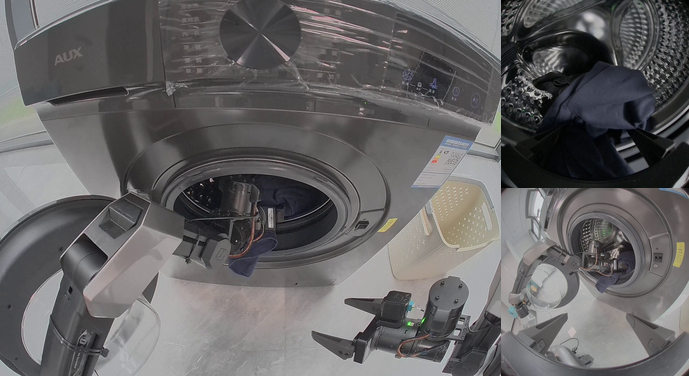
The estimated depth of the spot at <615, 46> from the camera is 14.5 centimetres.
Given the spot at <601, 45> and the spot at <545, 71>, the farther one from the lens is the spot at <545, 71>.
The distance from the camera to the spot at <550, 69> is 18.7 centimetres.
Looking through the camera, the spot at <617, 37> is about 12.3 centimetres away.
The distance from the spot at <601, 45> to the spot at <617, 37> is 4.6 centimetres.
